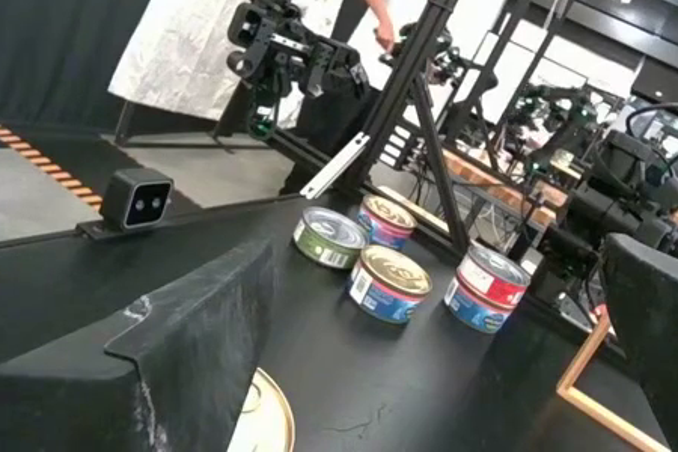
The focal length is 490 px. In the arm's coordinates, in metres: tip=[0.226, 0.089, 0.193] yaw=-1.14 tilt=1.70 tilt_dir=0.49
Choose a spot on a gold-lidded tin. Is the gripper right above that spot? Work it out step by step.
Gold-lidded tin: at (265, 421)
Going straight down, the gripper lands: below the picture
Error right in the picture ≈ -0.010 m
Error up in the picture ≈ 0.087 m
Picture right, in the arm's axes = (cos(yaw), sin(yaw)) = (cos(-1.14), sin(-1.14)) = (0.418, -0.909)
Picture up, in the arm's axes = (-sin(yaw), cos(yaw)) = (0.909, 0.418)
Move = error right * picture right + error up * picture up = -0.010 * (0.418, -0.909) + 0.087 * (0.909, 0.418) = (0.075, 0.045) m
New position = tip + move = (0.226, 0.089) + (0.075, 0.045) = (0.301, 0.134) m
Distance to move = sqrt(0.075^2 + 0.045^2) = 0.087 m
Lined up (within 0.02 m)? 0.087 >= 0.02, so no
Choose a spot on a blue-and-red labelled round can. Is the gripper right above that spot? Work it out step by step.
Blue-and-red labelled round can: at (390, 285)
Going straight down, the gripper lands: below the picture
Error right in the picture ≈ 0.064 m
Error up in the picture ≈ 0.366 m
Picture right, in the arm's axes = (cos(yaw), sin(yaw)) = (cos(-1.14), sin(-1.14)) = (0.418, -0.909)
Picture up, in the arm's axes = (-sin(yaw), cos(yaw)) = (0.909, 0.418)
Move = error right * picture right + error up * picture up = 0.064 * (0.418, -0.909) + 0.366 * (0.909, 0.418) = (0.359, 0.095) m
New position = tip + move = (0.226, 0.089) + (0.359, 0.095) = (0.585, 0.184) m
Distance to move = sqrt(0.359^2 + 0.095^2) = 0.371 m
Lined up (within 0.02 m)? 0.371 >= 0.02, so no
